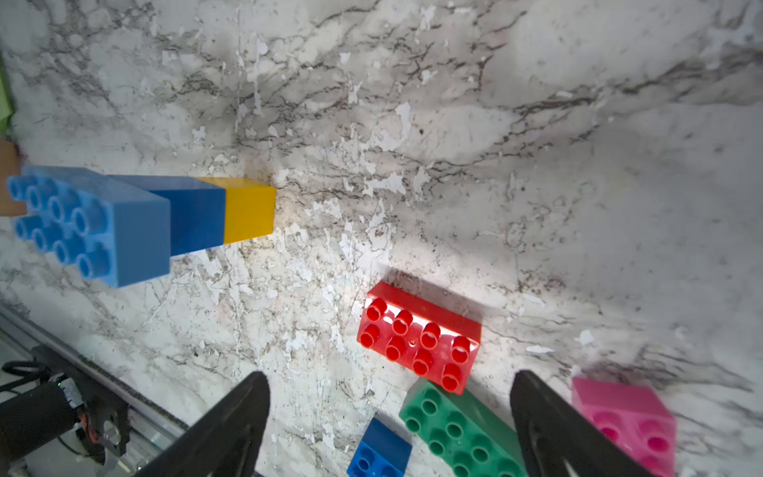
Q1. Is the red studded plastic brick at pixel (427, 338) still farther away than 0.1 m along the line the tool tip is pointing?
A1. nope

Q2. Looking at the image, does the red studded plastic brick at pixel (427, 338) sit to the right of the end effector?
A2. yep

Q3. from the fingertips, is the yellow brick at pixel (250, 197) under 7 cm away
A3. nope

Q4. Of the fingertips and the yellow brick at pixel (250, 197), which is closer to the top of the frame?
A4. the yellow brick at pixel (250, 197)

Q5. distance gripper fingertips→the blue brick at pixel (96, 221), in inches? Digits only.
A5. 5

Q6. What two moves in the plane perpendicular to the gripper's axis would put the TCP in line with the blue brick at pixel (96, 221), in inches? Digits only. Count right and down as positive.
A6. [-4, -2]

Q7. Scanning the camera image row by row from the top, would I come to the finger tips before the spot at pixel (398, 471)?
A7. yep

